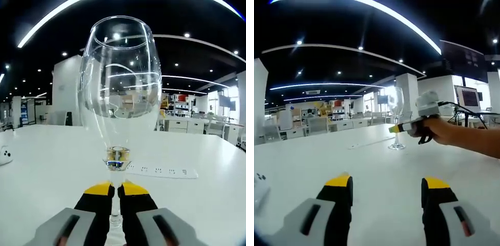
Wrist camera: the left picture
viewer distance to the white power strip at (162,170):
1.0 feet
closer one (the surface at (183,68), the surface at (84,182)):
the surface at (84,182)
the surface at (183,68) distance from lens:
11.5 feet
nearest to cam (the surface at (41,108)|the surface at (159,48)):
the surface at (159,48)
